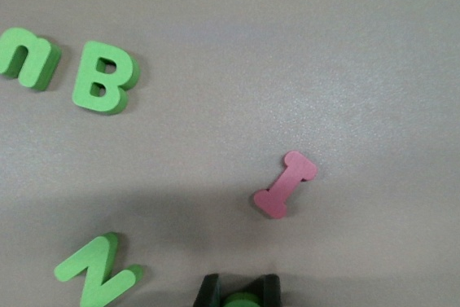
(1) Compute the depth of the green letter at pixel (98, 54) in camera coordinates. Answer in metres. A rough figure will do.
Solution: 0.14 m
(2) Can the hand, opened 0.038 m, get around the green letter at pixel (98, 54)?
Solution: Yes
